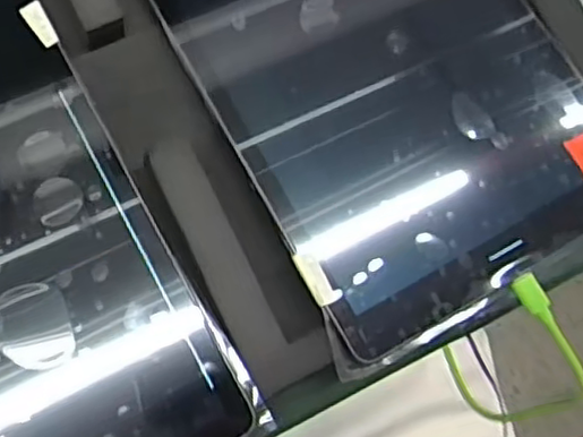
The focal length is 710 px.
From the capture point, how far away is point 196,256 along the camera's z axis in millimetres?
310

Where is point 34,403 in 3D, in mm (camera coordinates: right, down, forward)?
(-101, 72, 282)

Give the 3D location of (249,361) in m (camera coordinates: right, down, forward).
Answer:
(-0.019, 0.058, 0.309)

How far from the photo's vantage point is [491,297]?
33.4 cm

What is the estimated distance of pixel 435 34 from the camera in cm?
34.7

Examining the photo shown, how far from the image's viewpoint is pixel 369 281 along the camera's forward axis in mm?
319

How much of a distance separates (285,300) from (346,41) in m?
0.125

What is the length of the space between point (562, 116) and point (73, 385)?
0.251m

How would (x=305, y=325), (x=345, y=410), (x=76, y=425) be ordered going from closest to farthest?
(x=76, y=425)
(x=305, y=325)
(x=345, y=410)

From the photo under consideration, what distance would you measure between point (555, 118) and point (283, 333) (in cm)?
16.3

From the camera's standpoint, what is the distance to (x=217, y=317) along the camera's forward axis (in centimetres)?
31.0

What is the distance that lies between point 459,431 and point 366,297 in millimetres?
274

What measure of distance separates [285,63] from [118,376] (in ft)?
0.516

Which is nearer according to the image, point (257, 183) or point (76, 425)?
point (76, 425)

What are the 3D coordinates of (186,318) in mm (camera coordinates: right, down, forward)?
(-44, 40, 300)

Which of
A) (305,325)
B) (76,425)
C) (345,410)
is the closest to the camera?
(76,425)

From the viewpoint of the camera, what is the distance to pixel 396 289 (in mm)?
321

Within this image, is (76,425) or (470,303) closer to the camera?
(76,425)

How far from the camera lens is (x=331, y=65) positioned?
13.35 inches

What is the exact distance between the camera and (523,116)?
1.138ft

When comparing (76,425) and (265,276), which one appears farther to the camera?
(265,276)

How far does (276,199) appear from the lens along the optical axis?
1.053ft

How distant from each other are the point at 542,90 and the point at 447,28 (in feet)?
0.174
